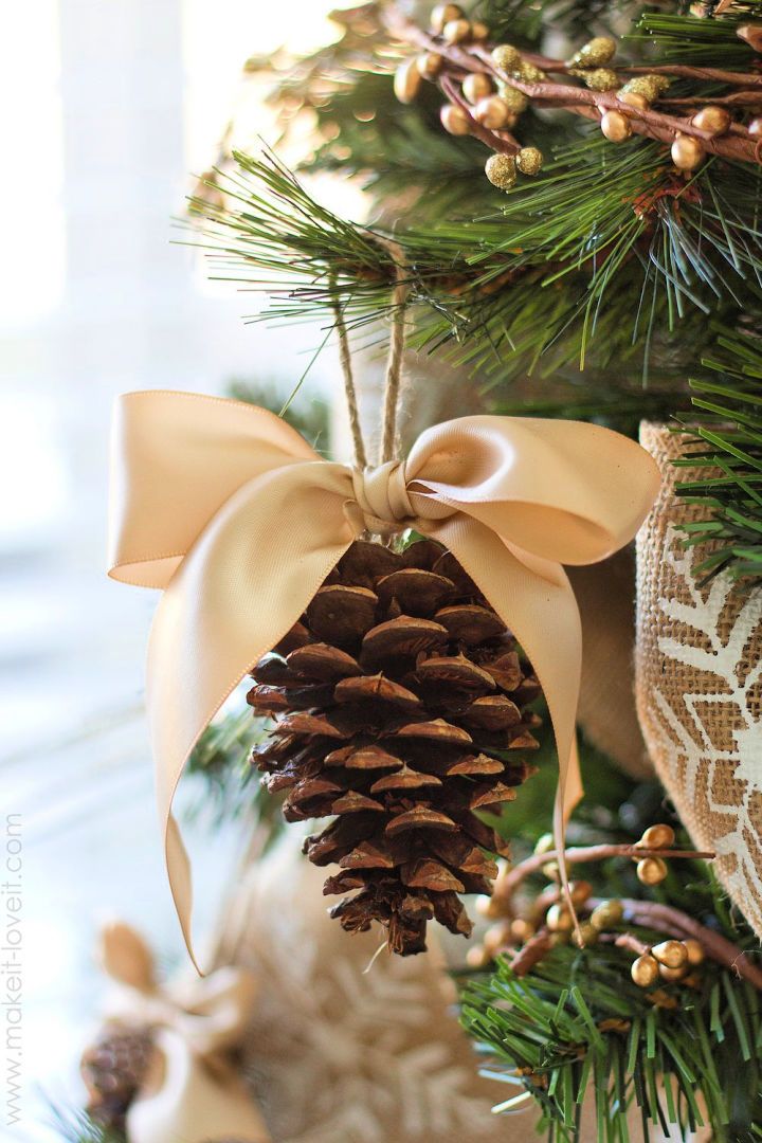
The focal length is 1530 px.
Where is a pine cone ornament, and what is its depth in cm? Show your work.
Location: (399, 735)
Edge pixels: (388, 550), (405, 955)
Size in the image = √((405 − 388)² + (955 − 550)²) = 405 px
Actual size ≈ 9.4 cm
Distance = focal length × actual size / size in the image = 1530 × 9.4 / 405 = 35.5 cm
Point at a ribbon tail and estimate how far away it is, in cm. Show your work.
Location: (235, 619)
Edge pixels: (187, 948), (301, 466)
Size in the image = √((301 − 187)² + (948 − 466)²) = 495 px
Actual size ≈ 11.4 cm
Distance = focal length × actual size / size in the image = 1530 × 11.4 / 495 = 35.2 cm
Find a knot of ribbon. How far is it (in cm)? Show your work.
Location: (306, 514)
Edge pixels: (114, 574), (645, 514)
Size in the image = √((645 − 114)² + (574 − 514)²) = 534 px
Actual size ≈ 12.4 cm
Distance = focal length × actual size / size in the image = 1530 × 12.4 / 534 = 35.5 cm
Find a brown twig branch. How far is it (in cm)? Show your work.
Location: (581, 856)
Edge pixels: (497, 880), (712, 854)
Size in the image = √((712 − 497)² + (880 − 854)²) = 217 px
Actual size ≈ 6.1 cm
Distance = focal length × actual size / size in the image = 1530 × 6.1 / 217 = 43.0 cm
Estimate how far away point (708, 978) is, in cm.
40.5
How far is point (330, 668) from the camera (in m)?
0.350
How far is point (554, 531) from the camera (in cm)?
35.4
